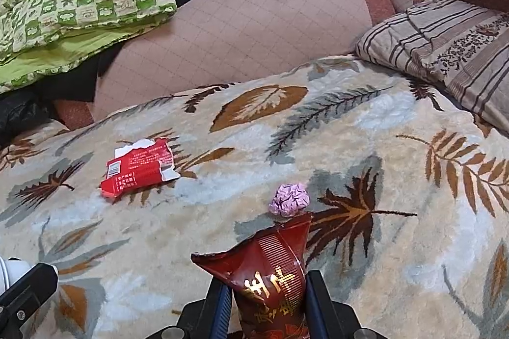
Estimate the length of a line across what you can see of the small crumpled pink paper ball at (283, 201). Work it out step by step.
Actual span ~ 3.6 cm
Opposite edges: (268, 208), (307, 192)
Span in pixels = sqrt((307 - 268)**2 + (208 - 192)**2) = 42 px
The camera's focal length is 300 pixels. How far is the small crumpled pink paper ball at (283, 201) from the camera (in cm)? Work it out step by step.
Distance from the camera = focal length * actual span / span in pixels = 300 * 3.6 / 42 = 25.7 cm
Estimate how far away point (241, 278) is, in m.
0.107
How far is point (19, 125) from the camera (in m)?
0.426
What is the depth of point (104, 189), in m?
0.283
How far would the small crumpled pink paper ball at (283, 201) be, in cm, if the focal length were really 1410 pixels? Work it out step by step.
Distance from the camera = focal length * actual span / span in pixels = 1410 * 3.6 / 42 = 120.9 cm
